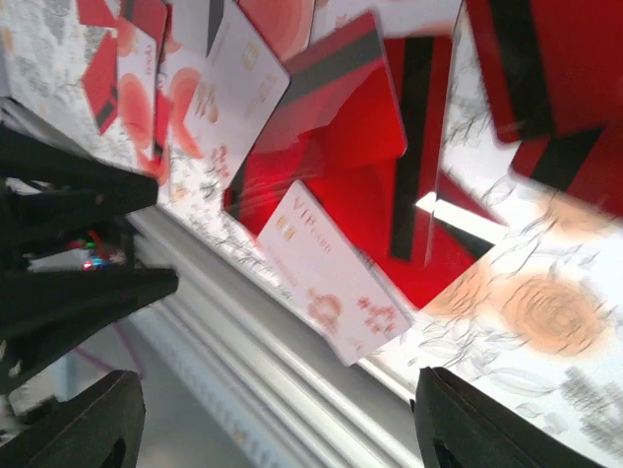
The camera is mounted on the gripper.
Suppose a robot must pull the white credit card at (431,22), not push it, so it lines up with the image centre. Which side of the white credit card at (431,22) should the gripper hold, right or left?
Left.
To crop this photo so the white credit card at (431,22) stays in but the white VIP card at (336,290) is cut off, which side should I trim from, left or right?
Left.
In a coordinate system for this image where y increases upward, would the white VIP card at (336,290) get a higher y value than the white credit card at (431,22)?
No.
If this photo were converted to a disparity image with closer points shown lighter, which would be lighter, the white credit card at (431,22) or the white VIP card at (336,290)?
The white credit card.
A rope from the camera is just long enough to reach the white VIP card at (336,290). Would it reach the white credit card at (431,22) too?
Yes.
